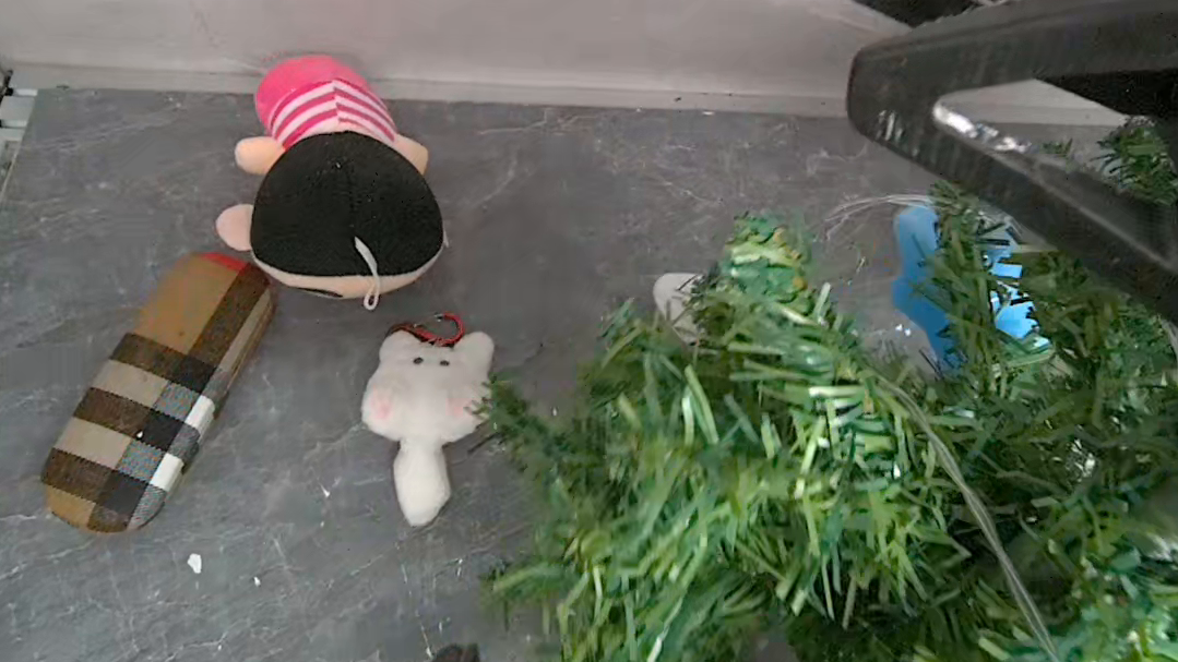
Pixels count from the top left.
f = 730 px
In reality, the plush toy at (x=338, y=227) is 14.6 cm wide.
The plush toy at (x=338, y=227) has a depth from the camera of 43.1 cm.
